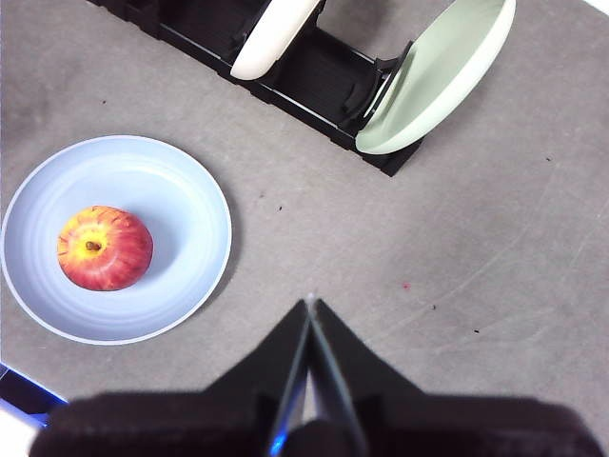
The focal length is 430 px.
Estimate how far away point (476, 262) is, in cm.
48.9
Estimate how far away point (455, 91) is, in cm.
33.6
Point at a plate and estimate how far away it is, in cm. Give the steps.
Pixel: (138, 175)
Endpoints: (115, 136), (115, 344)
Span in pixels = 344 - 136 = 208 px
Actual span: about 20.7 cm
Depth = focal length * actual span / span in pixels = 430 * 20.7 / 208 = 42.8 cm
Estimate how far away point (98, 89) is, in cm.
46.2
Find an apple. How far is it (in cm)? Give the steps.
Pixel: (105, 245)
Endpoints: (105, 206), (105, 290)
Span in pixels = 290 - 206 = 84 px
Actual span: about 7.2 cm
Depth = focal length * actual span / span in pixels = 430 * 7.2 / 84 = 36.9 cm
